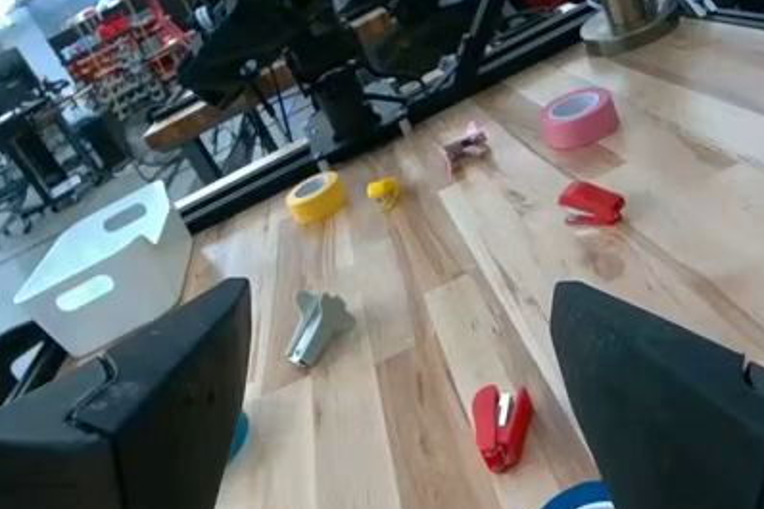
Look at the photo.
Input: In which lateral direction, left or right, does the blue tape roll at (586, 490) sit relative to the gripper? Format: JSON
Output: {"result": "right"}
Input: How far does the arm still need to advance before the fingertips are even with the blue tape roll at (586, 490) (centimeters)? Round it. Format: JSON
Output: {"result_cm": 8}
